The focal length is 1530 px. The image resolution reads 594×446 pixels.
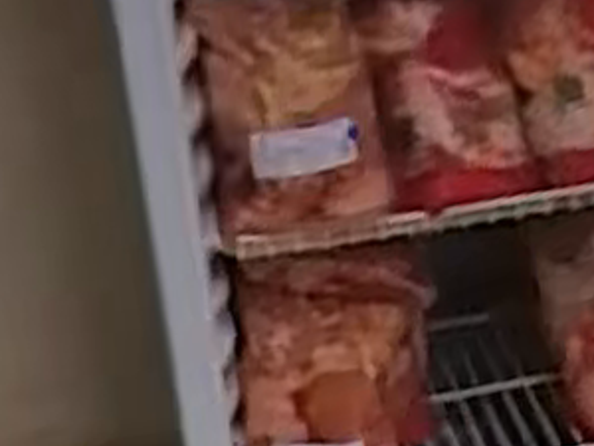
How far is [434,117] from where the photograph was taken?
107.2 cm

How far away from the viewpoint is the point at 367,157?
104.4 centimetres

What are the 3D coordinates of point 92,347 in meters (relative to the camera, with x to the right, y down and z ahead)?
(-0.251, 0.153, 1.886)

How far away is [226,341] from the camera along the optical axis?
1.186 metres

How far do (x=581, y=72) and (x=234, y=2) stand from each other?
275 mm

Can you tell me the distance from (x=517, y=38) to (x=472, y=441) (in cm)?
39.4

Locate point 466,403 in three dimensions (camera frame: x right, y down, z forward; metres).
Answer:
(0.148, 0.157, 1.326)

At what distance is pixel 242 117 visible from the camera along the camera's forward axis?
1.064 meters

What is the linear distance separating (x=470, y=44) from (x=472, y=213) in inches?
4.74

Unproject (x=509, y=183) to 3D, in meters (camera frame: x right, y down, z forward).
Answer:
(0.154, -0.029, 1.104)

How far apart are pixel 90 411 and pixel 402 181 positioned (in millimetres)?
947

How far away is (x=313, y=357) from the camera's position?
46.33 inches

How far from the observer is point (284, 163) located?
3.440 ft

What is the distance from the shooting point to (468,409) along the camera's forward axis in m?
1.327

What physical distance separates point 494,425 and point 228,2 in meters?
0.507

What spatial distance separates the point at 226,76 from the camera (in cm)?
104.6

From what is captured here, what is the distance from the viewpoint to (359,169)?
3.447 feet

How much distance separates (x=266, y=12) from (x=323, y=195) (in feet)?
0.442
